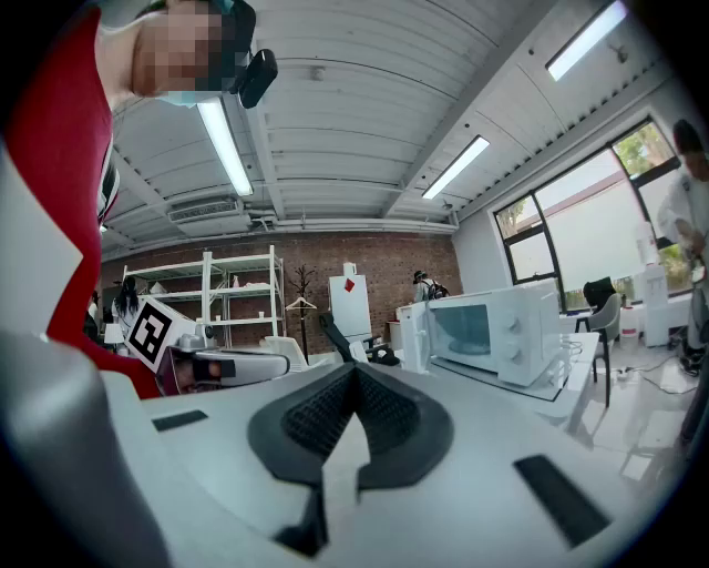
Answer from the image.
Query: Which is nearer to the camera, would you say: point 401,156 or the microwave? Answer in a sentence. Write not visible for anything that's not in the picture.
Result: The microwave is the nearer one.
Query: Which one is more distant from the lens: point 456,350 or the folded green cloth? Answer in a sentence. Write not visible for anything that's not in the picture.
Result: not visible
